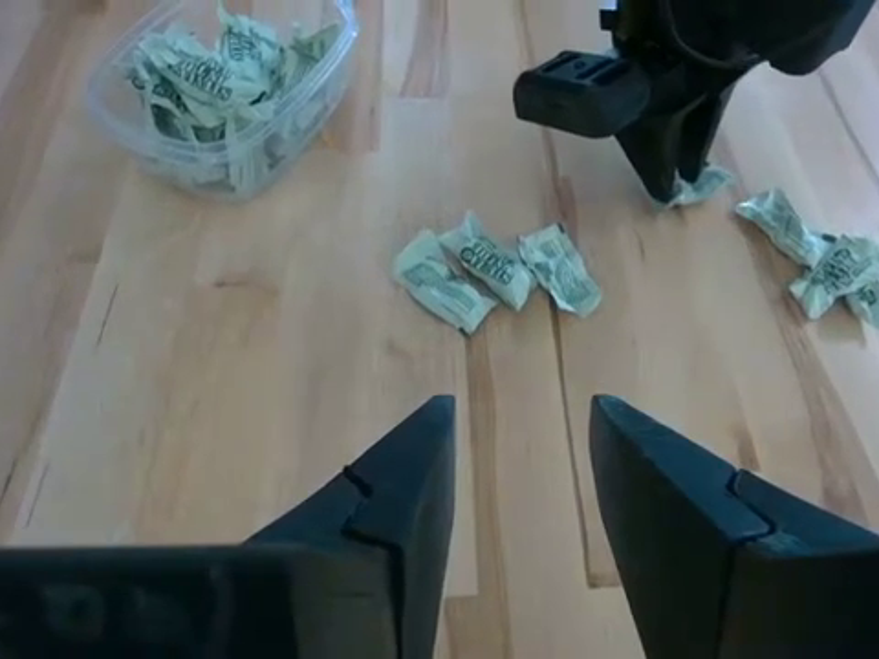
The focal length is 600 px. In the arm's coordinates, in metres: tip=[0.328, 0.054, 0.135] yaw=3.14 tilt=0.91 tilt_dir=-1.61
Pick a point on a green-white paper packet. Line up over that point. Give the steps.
Green-white paper packet: pixel (486, 257)
Spot straight below the gripper: (488, 569)
Gap right in the image ≈ 0.000 m
Gap up in the image ≈ 0.147 m
Image right, in the arm's axes = (cos(yaw), sin(yaw)) = (cos(3.14), sin(3.14)) = (-1.000, 0.002)
Image up, in the arm's axes = (-sin(yaw), cos(yaw)) = (-0.002, -1.000)
Move = gap right × image right + gap up × image up = 0.000 × (-1.000, 0.002) + 0.147 × (-0.002, -1.000) = (0.000, -0.147) m
Goal = tip + move = (0.328, 0.054) + (0.000, -0.147) = (0.328, -0.093) m
Length of the move = √(0.000² + (-0.147)²) = 0.147 m
Lined up already (within 0.02 m)? 0.147 ≥ 0.02, so no
